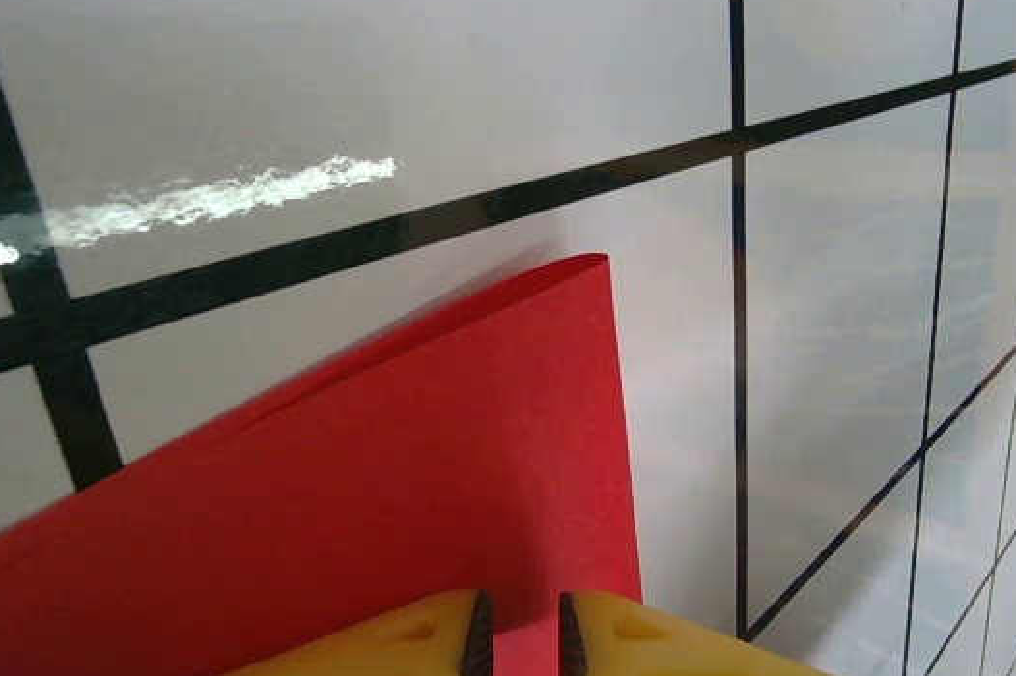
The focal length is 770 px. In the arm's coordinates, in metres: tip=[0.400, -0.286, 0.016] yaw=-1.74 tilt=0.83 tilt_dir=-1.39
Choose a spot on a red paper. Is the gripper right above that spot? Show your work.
Red paper: pixel (383, 478)
Spot straight below the gripper: (506, 614)
Gap right in the picture ≈ -0.018 m
Gap up in the picture ≈ 0.023 m
Picture right, in the arm's axes = (cos(yaw), sin(yaw)) = (cos(-1.74), sin(-1.74)) = (-0.168, -0.986)
Picture up, in the arm's axes = (-sin(yaw), cos(yaw)) = (0.986, -0.168)
Move = gap right * picture right + gap up * picture up = -0.018 * (-0.168, -0.986) + 0.023 * (0.986, -0.168) = (0.026, 0.014) m
Target = tip + move = (0.400, -0.286) + (0.026, 0.014) = (0.426, -0.272) m
Distance to move = sqrt(0.026^2 + 0.014^2) = 0.030 m
Lined up (within 0.02 m)? 0.030 >= 0.02, so no
